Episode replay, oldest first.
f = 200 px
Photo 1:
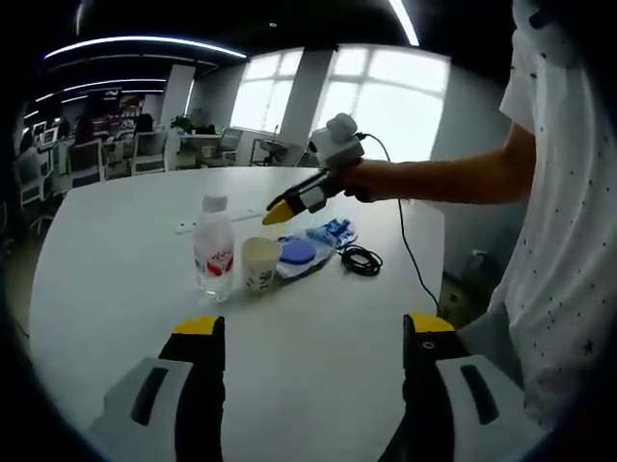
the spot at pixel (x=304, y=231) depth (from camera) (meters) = 0.57
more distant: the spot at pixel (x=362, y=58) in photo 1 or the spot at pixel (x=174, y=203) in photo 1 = spot at pixel (x=362, y=58) in photo 1
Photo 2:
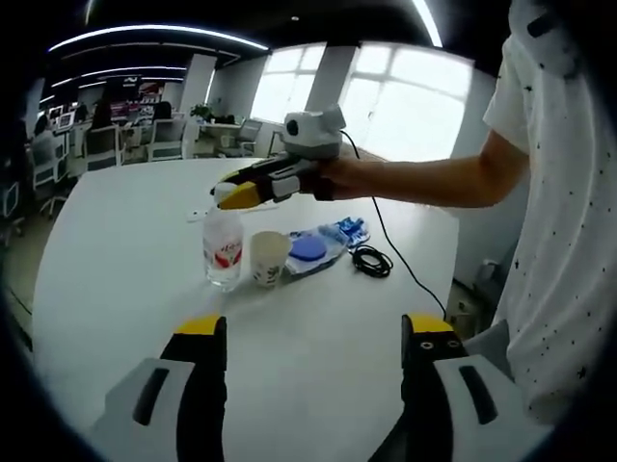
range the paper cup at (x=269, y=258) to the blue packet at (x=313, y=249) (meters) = 0.17
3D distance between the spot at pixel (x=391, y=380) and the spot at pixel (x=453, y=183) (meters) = 0.31
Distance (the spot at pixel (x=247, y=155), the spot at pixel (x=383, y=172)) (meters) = 2.97
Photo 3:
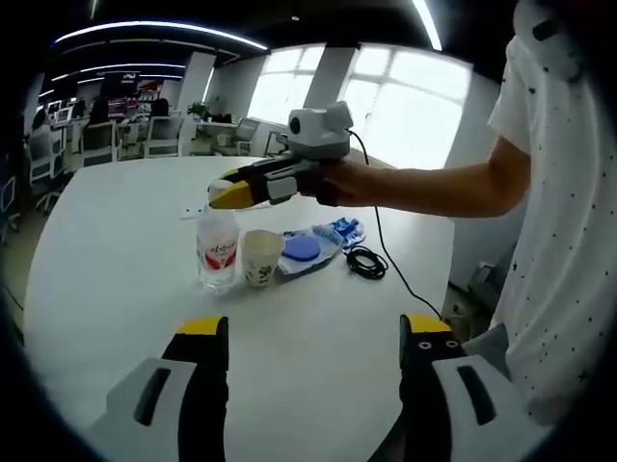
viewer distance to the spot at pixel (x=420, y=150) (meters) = 2.09
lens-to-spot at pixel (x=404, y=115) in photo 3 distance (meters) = 2.10
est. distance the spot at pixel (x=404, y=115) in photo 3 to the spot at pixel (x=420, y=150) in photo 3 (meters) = 0.51
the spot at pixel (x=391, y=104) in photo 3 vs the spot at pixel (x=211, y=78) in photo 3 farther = spot at pixel (x=211, y=78) in photo 3
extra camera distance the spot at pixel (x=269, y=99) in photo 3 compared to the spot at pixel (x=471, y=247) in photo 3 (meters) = 1.73
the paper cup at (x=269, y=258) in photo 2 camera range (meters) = 0.31
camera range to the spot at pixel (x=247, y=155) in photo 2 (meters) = 2.82
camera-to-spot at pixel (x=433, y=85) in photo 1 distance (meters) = 1.70
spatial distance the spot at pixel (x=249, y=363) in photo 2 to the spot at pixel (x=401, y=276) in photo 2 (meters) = 0.42
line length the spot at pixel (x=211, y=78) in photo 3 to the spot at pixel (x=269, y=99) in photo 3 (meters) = 3.44
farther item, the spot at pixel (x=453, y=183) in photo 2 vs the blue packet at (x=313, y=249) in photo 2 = blue packet at (x=313, y=249) in photo 2
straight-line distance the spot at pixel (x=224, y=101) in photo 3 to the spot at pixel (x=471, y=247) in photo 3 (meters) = 6.44
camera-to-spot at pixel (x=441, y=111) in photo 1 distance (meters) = 1.76
